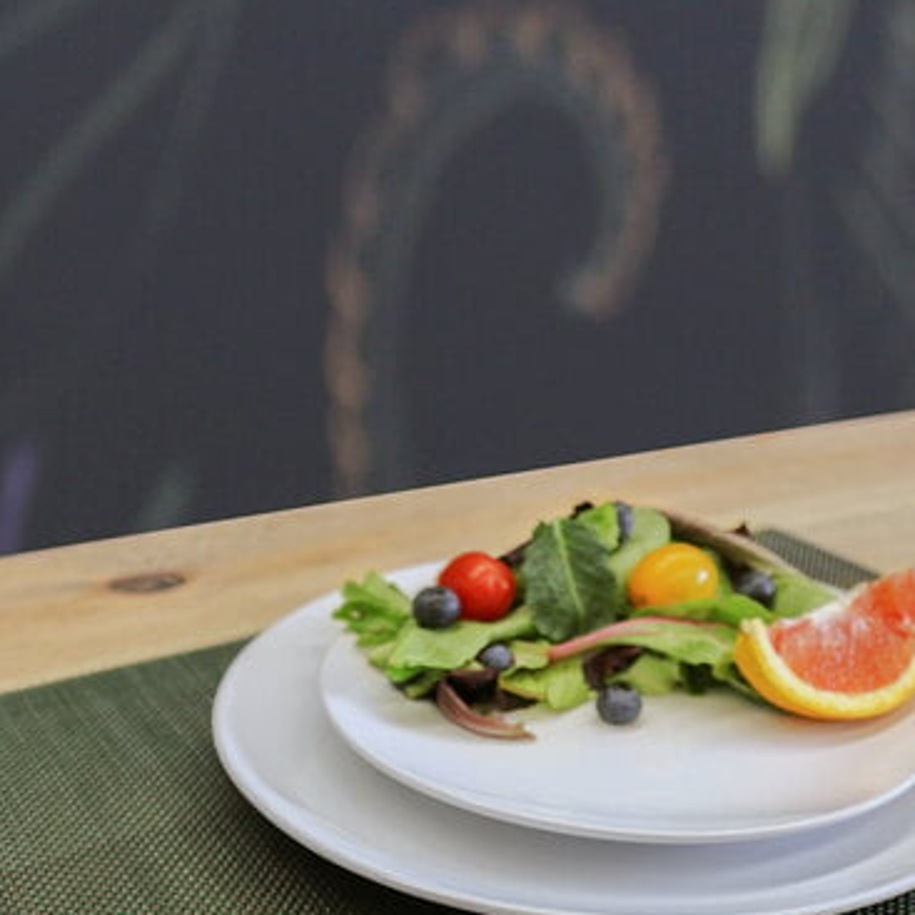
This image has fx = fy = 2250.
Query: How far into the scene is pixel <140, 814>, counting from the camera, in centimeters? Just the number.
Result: 71.3
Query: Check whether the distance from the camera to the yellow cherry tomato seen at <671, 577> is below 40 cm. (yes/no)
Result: no
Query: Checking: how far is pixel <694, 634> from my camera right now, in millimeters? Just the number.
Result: 740
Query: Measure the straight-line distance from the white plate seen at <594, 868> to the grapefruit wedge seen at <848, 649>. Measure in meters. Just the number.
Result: 0.127
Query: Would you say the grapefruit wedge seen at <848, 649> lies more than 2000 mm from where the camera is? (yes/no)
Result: no
